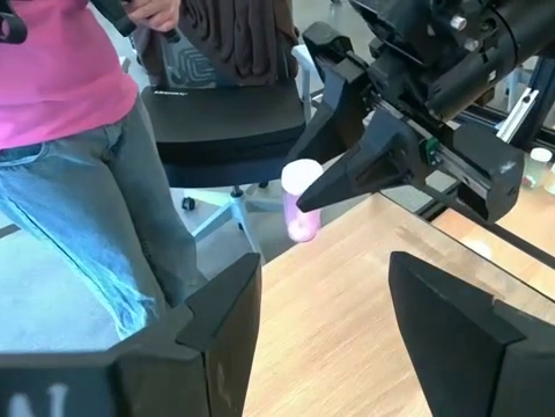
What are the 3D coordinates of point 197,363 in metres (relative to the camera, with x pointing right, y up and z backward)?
(-0.012, -0.023, -0.056)

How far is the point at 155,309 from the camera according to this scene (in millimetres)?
1013

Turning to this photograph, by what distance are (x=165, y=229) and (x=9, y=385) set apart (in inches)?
40.90

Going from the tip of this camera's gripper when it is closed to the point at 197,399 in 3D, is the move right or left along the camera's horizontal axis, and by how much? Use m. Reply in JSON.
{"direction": "left", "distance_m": 0.028}

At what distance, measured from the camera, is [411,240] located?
324mm

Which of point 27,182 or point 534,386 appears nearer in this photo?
point 534,386

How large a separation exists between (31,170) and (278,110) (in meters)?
0.73

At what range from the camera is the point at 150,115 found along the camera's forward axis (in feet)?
4.17

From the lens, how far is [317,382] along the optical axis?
23.7cm

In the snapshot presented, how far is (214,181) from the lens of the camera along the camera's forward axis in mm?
1220

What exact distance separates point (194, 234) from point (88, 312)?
0.50m

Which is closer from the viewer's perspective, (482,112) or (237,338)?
(237,338)

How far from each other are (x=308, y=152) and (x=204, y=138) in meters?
0.93

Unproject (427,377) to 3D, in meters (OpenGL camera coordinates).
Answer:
(0.036, -0.041, -0.088)

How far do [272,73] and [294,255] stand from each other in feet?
3.79

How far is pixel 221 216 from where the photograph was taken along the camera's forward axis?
5.288ft

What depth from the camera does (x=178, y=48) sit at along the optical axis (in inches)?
52.91

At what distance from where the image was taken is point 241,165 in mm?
1187

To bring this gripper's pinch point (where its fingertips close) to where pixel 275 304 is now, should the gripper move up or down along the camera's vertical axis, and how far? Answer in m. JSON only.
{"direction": "down", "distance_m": 0.055}

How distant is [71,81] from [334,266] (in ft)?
2.02

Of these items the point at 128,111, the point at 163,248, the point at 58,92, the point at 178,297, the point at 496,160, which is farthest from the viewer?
the point at 178,297

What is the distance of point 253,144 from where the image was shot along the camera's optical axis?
1141mm

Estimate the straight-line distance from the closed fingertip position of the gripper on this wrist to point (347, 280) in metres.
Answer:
0.20

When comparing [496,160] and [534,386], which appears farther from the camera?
[496,160]

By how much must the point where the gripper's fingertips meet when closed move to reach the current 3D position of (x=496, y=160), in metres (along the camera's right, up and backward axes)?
(0.090, 0.041, -0.064)

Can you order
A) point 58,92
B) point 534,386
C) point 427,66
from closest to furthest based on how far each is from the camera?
point 534,386
point 427,66
point 58,92

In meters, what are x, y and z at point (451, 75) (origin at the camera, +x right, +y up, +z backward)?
(0.100, 0.076, -0.207)
